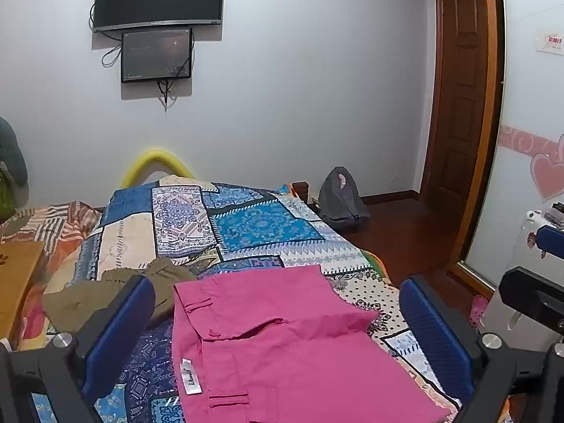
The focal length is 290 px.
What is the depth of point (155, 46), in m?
1.35
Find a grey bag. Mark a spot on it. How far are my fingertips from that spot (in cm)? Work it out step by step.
Where the fingertips would meet: pixel (276, 271), depth ≈ 13.1 cm
Grey bag: pixel (343, 211), depth ≈ 183.9 cm
Forward = object depth − fingertip depth = 183.9 − 13.1 = 170.8 cm
Right of the fingertips ≈ 42.3 cm
Down from the fingertips ≈ 6.7 cm
Distance = √(forward² + right² + down²) = √(170.8² + 42.3² + 6.7²) = 176.1 cm
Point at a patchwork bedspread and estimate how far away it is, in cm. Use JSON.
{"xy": [213, 228], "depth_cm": 82.6}
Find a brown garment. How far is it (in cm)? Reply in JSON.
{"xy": [69, 308], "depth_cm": 45.2}
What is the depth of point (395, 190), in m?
2.44
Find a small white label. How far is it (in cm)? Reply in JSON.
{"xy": [189, 375], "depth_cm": 30.7}
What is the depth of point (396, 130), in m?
2.21
